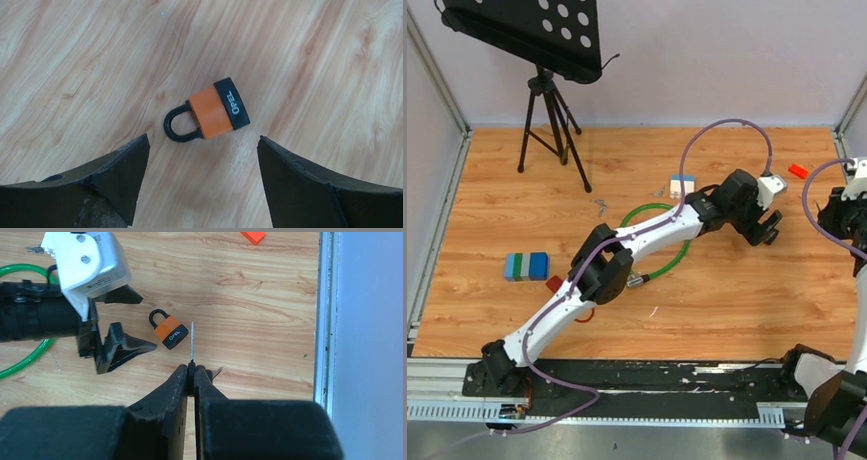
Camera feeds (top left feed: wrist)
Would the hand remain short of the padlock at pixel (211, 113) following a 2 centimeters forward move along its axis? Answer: yes
